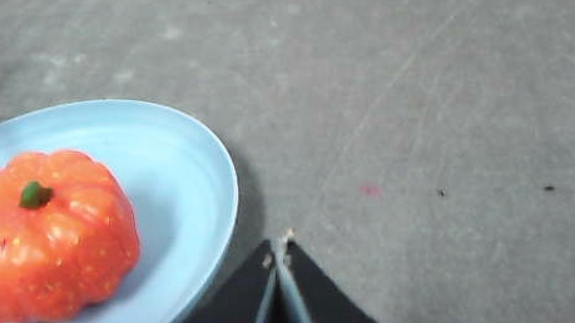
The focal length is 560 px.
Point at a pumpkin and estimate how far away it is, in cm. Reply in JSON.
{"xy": [44, 243], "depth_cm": 22.8}
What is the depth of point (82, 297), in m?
0.245
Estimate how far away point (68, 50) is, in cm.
46.6
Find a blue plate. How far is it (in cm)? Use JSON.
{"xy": [172, 165], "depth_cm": 33.0}
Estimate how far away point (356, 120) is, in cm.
34.8
